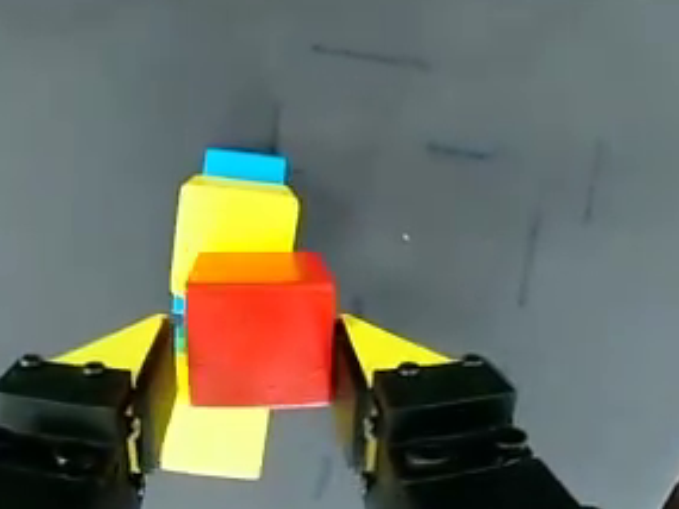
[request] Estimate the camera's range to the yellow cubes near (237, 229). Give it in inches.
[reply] 4.9 inches
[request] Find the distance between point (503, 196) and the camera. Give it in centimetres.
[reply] 22.8 centimetres
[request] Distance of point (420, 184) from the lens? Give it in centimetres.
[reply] 22.1 centimetres
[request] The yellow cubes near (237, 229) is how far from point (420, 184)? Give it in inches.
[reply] 4.6 inches
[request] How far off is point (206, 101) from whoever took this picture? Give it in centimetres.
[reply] 19.9 centimetres
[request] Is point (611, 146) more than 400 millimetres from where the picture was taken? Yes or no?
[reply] no
